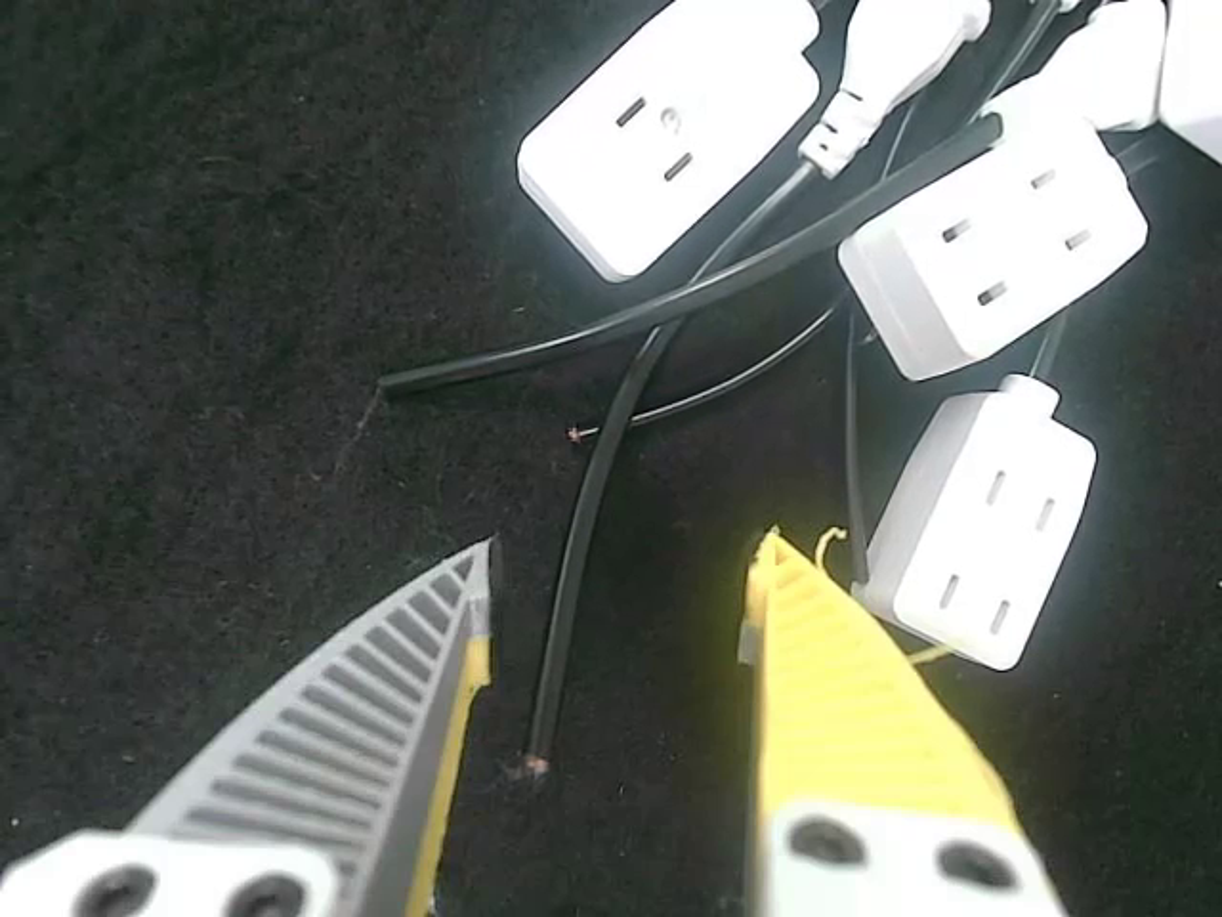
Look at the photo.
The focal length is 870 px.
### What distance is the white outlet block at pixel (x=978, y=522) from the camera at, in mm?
The camera is 158mm from the white outlet block at pixel (x=978, y=522).

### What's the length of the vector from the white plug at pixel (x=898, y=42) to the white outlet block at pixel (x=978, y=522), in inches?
The distance is about 3.4in.

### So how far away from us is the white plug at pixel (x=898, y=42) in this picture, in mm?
Around 157mm.

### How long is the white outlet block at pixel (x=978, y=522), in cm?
About 5.2cm.

